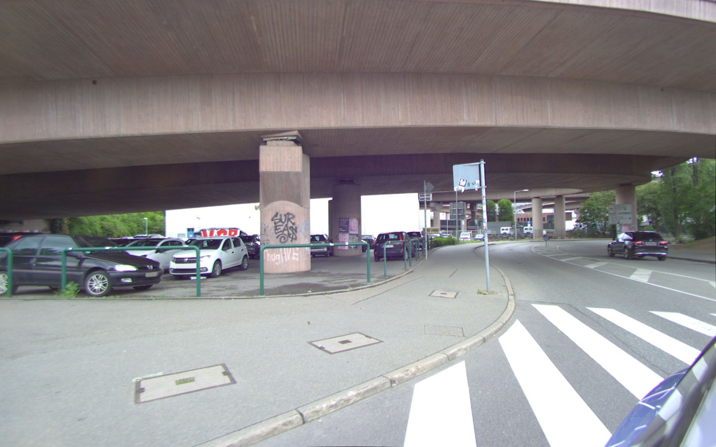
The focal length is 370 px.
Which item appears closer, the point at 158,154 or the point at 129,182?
the point at 158,154

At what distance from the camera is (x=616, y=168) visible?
109 ft

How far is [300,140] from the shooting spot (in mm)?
13914

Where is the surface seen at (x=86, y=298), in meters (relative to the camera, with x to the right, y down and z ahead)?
(-5.37, 1.53, 7.45)

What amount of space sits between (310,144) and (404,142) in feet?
13.5

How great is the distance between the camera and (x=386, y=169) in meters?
25.1

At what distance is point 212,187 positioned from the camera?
82.4ft

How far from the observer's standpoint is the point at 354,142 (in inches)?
606

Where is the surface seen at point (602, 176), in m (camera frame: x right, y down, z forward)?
(24.40, -4.01, 36.27)

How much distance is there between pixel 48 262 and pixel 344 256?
55.0 feet

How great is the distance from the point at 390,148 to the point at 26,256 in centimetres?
1301

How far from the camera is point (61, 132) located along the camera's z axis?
12705mm

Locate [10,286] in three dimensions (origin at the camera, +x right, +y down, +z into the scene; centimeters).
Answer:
(-737, 139, 796)

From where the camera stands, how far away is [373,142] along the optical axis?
618 inches

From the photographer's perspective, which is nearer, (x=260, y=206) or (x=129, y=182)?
(x=260, y=206)

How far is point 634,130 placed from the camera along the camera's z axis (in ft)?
55.6

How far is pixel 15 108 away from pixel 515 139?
63.5 feet

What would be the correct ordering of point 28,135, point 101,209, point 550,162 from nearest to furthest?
point 28,135 → point 550,162 → point 101,209

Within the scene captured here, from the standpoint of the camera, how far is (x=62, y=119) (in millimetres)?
12702

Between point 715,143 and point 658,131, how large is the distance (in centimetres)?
739

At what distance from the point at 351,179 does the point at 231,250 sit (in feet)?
37.9

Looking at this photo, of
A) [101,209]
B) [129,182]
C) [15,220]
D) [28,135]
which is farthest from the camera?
[15,220]

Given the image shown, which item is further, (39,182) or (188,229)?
(188,229)
